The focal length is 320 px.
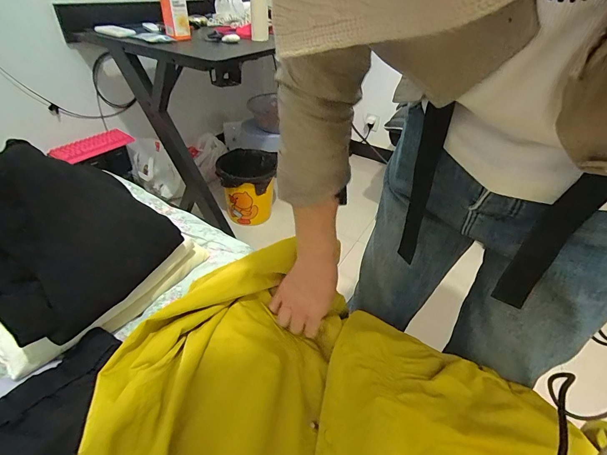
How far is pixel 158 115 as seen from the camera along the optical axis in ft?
3.663

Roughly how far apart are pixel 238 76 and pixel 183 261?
69.9 centimetres

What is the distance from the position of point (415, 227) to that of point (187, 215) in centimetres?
47.5

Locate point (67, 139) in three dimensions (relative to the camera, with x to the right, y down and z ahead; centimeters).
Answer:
(-89.0, -33.1, 122.3)

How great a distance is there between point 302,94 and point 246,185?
39.92 inches

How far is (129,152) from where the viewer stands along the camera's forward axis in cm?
139.8

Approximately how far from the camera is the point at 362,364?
0.440 meters

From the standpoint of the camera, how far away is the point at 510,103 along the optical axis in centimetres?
21.9

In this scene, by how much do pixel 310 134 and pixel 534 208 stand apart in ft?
0.801

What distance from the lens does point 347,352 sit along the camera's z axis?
44.1cm

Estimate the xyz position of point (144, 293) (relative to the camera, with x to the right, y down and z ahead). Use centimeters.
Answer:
(-24.7, 10.2, 50.3)

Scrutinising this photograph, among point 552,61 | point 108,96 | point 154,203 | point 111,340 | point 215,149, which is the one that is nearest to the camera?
point 552,61

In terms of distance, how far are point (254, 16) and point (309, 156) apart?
1005 millimetres

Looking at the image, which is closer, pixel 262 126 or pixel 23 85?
pixel 23 85

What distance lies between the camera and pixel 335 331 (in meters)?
0.475

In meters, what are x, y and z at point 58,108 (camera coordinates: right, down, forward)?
(-0.939, -0.457, 1.247)

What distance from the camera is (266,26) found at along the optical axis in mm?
1143

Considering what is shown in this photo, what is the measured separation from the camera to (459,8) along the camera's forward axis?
170mm

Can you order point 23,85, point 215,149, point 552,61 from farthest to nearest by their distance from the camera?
1. point 215,149
2. point 23,85
3. point 552,61

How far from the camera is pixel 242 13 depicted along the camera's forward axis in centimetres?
138.5

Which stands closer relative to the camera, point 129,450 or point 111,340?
point 129,450

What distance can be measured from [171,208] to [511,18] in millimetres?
653
